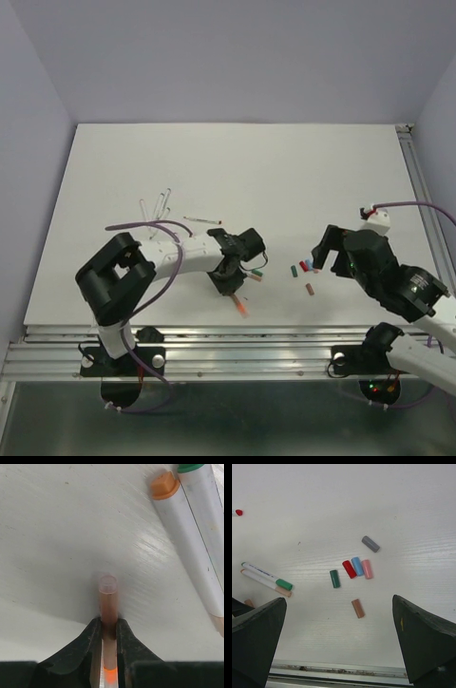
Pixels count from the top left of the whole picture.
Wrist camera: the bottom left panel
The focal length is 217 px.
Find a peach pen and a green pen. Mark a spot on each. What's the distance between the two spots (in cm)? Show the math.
Peach pen: pixel (189, 546), depth ≈ 11.3 cm
Green pen: pixel (214, 536), depth ≈ 10.6 cm
Difference in the image plane ≈ 1.1 cm
Depth difference = 11.3 - 10.6 = 0.7 cm
Total distance = sqrt(difference in the image plane^2 + depth difference^2) = sqrt(1.1^2 + 0.7^2) = 1.3 cm
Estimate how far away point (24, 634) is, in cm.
15.2
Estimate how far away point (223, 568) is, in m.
0.120
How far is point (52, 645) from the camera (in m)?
0.161
